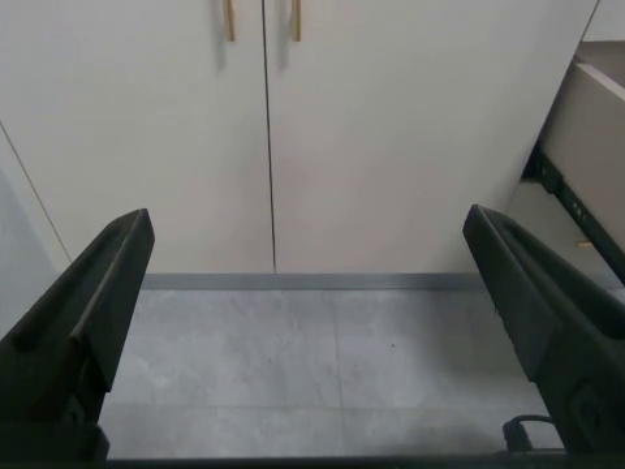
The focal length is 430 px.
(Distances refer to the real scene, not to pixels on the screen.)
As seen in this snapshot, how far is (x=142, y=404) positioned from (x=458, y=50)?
780 millimetres

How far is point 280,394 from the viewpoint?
78.9 centimetres

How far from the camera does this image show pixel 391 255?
0.842 m

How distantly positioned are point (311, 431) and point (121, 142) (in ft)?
1.915

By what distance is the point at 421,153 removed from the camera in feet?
2.228

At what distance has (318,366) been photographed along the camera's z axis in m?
0.837

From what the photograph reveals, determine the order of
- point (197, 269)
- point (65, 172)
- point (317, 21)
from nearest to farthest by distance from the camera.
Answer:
point (317, 21)
point (65, 172)
point (197, 269)

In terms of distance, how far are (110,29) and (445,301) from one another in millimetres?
831

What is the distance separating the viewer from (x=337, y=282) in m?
0.982

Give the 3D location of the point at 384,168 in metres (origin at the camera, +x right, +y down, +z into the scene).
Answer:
(0.114, -0.106, 0.695)

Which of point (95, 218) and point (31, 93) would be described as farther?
point (95, 218)

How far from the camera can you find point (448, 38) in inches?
21.97

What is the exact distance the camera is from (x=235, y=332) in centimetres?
89.3

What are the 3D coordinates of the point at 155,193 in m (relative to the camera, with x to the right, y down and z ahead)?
(-0.272, -0.071, 0.707)

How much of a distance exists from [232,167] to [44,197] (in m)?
0.343

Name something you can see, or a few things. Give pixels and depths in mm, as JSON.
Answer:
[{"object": "closed double cabinet doors", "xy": [270, 130], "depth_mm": 638}, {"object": "grey tiled floor", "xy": [294, 365], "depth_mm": 837}]

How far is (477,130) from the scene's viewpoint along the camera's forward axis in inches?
25.81
